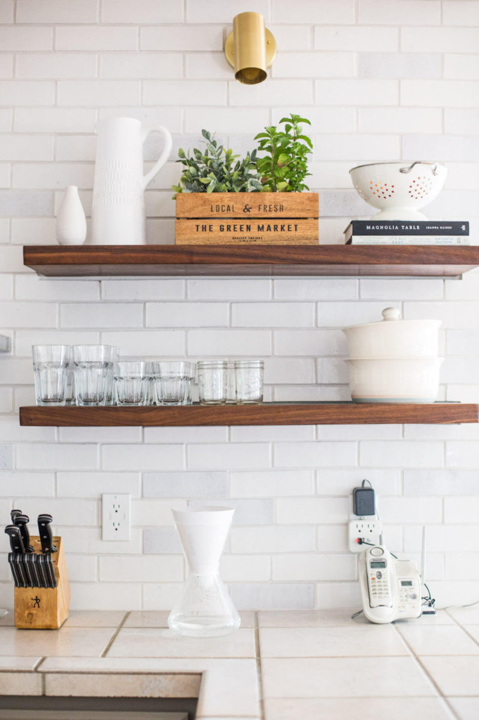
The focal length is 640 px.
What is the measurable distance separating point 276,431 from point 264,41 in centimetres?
103

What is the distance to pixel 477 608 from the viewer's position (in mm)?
1665

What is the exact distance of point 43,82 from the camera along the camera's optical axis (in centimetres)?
174

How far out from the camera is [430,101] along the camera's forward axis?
1.75m

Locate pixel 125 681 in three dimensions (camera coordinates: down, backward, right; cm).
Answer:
(65, -129, -23)

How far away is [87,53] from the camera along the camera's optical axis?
1.74m

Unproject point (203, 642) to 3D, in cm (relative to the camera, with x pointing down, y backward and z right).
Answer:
(63, -143, -8)

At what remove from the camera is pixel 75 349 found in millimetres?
1517

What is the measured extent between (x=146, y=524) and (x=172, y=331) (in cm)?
52

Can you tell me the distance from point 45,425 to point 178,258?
1.64 ft

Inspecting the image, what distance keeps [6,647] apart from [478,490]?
48.4 inches

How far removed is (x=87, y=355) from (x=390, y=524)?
2.96 ft

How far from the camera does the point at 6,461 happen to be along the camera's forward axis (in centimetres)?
170

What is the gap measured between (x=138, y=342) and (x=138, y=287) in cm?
15

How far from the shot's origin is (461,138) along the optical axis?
175 centimetres

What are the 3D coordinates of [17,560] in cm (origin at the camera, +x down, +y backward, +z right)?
(47, -150, -52)

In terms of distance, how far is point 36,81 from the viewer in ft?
5.72

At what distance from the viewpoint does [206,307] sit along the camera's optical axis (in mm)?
1726
